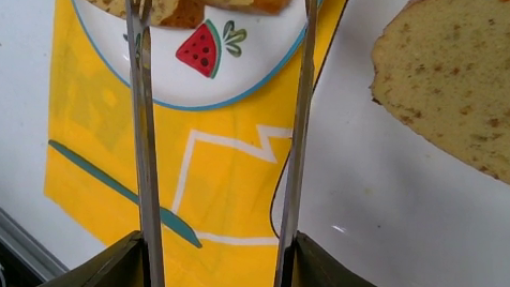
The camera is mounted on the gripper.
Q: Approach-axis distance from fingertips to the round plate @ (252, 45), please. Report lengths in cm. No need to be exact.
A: About 15 cm
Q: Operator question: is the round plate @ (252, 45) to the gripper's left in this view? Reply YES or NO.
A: NO
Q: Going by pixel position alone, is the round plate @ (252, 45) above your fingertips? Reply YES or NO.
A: YES
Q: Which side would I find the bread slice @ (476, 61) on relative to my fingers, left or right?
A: Right
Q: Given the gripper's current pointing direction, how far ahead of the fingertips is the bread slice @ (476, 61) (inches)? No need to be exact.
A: About 2 in
